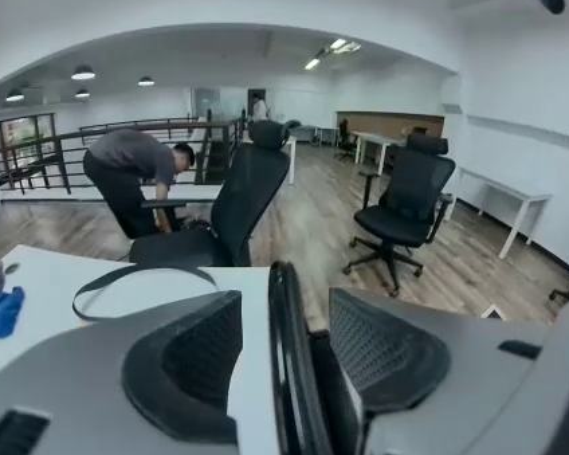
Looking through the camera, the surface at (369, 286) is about one hundred forty-six centimetres away.
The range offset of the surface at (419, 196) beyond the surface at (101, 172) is forty-seven centimetres.
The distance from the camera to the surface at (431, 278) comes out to one hundred forty-nine centimetres.
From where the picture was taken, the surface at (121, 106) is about four hundred centimetres away.
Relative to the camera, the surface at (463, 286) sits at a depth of one hundred thirty-seven centimetres.
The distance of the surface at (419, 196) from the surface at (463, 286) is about eighty-seven centimetres.
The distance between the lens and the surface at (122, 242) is one hundred seventy-seven centimetres.
